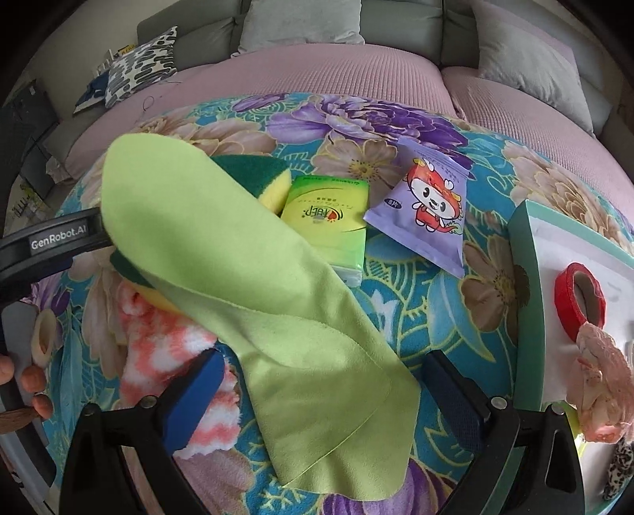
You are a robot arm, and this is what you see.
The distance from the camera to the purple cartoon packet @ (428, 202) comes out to 12.0cm.
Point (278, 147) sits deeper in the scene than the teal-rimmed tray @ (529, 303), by 9.2cm.
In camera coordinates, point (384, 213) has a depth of 12.1cm.
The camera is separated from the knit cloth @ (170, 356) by 8.6cm.
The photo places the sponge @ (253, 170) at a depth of 11.9cm.
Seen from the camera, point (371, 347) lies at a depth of 10.7cm.
